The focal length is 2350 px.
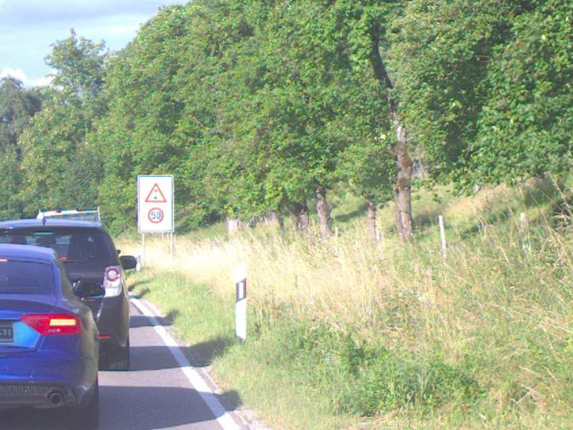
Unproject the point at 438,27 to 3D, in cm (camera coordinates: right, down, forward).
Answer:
(246, -302, 3836)

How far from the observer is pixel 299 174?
183 feet

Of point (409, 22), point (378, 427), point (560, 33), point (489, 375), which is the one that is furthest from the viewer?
point (409, 22)

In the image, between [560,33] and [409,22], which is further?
[409,22]

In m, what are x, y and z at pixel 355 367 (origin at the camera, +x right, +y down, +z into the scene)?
(0.60, 1.33, 20.64)

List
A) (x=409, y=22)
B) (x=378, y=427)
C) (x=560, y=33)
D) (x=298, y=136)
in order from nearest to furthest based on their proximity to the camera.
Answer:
(x=378, y=427) → (x=560, y=33) → (x=409, y=22) → (x=298, y=136)

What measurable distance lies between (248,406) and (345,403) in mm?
2333

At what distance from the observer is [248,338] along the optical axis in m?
29.0

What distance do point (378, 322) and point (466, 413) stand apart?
24.3 ft

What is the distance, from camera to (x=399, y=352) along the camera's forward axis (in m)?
20.8

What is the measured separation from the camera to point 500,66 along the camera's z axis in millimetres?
38415

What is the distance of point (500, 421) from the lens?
16.7 meters

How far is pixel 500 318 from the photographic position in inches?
936

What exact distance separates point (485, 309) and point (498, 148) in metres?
14.6

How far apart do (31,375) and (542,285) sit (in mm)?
7656

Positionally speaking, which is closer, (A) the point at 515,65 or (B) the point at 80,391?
(B) the point at 80,391

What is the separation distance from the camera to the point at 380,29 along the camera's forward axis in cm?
4194

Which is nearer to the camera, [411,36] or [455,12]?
[455,12]

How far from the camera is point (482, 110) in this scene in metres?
39.0

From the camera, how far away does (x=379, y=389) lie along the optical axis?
719 inches

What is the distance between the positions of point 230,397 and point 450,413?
3.07 meters

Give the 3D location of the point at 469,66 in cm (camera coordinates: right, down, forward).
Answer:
(298, -241, 3852)

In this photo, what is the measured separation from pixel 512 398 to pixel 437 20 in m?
19.8
